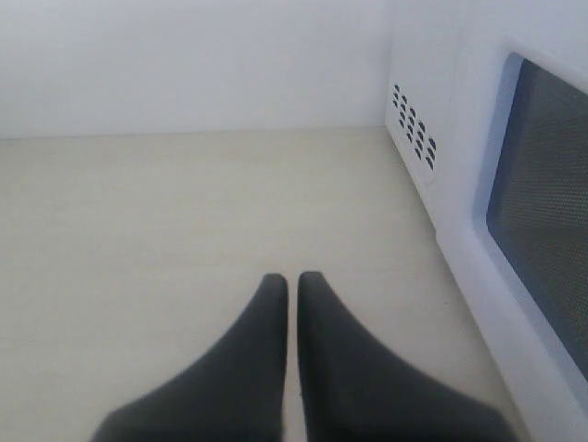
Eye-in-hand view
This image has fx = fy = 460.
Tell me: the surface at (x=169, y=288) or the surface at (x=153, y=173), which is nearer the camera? The surface at (x=169, y=288).
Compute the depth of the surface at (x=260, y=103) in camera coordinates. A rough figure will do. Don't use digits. Sixty centimetres.
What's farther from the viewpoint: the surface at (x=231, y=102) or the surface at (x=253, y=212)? The surface at (x=231, y=102).
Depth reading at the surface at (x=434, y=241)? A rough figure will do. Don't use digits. Forty-two centimetres.
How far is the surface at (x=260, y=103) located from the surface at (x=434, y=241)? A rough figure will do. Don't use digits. Thirty-one centimetres.
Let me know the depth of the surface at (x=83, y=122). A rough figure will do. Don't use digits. Sixty-two centimetres.
